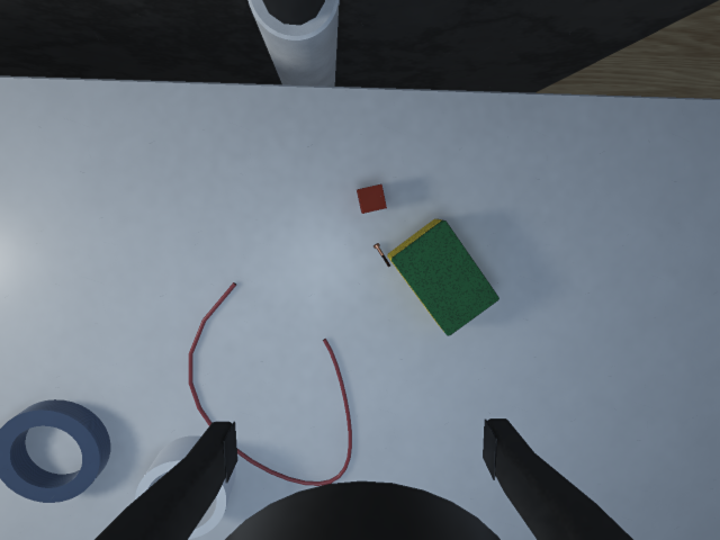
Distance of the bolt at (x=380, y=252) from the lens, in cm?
46.8 cm
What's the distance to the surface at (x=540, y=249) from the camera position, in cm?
48.7 cm
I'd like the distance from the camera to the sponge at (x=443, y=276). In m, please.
0.444 m
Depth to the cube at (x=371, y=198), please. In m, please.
0.437 m
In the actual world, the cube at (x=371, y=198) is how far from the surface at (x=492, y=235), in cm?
15.1 cm
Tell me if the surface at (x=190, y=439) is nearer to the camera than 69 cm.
Yes
